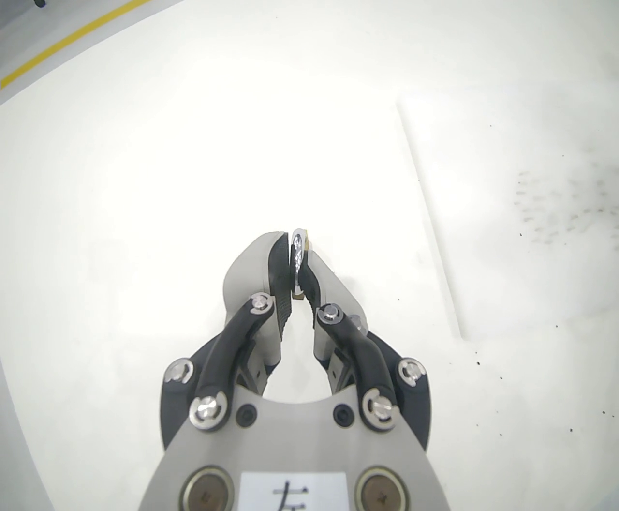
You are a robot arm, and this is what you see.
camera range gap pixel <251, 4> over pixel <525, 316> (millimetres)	50
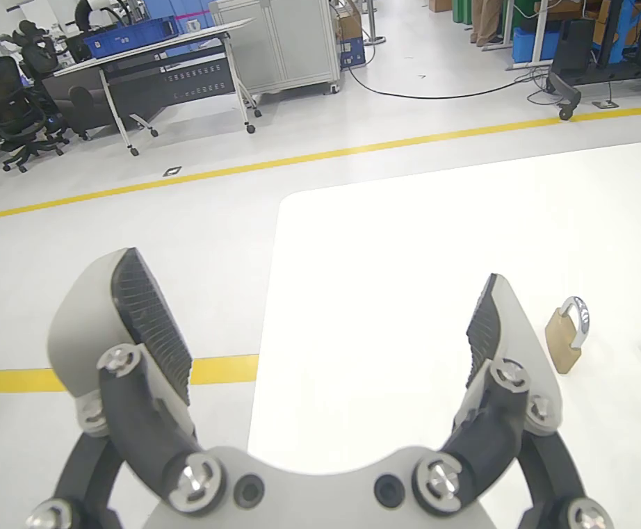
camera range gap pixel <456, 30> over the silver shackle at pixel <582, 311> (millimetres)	3635
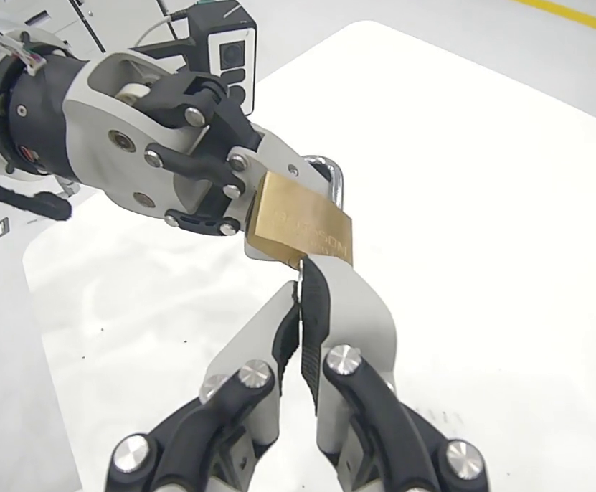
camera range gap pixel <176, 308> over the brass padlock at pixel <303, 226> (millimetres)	185
